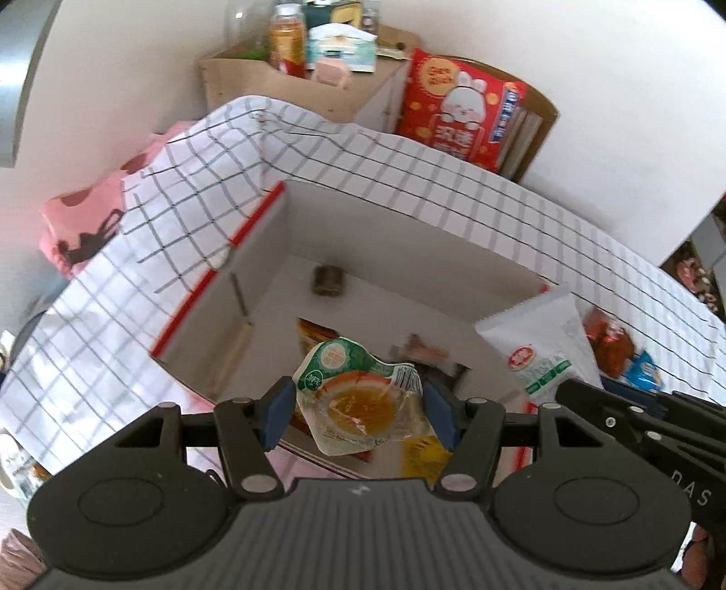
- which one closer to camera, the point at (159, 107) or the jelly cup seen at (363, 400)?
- The jelly cup seen at (363, 400).
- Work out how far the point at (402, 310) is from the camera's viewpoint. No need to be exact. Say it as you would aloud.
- Thirty-seven centimetres.
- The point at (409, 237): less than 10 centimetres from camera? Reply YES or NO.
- NO.
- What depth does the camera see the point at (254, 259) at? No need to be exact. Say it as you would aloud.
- Thirty-one centimetres.
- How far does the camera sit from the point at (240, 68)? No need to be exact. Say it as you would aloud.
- Fifty-one centimetres.
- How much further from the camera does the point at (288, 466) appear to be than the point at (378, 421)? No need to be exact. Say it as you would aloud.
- Fifteen centimetres.
